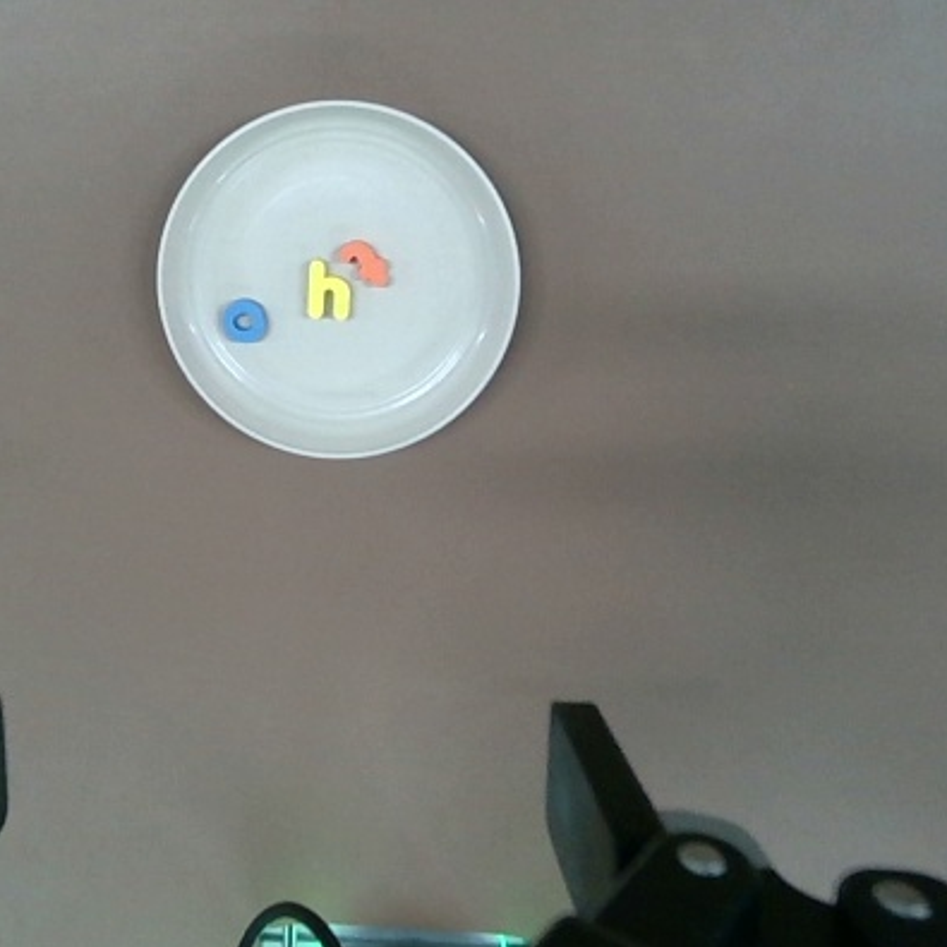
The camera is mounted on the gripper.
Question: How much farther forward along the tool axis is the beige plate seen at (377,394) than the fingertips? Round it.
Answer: That'd be 39 centimeters.

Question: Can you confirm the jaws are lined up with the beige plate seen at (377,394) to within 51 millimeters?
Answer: Yes.

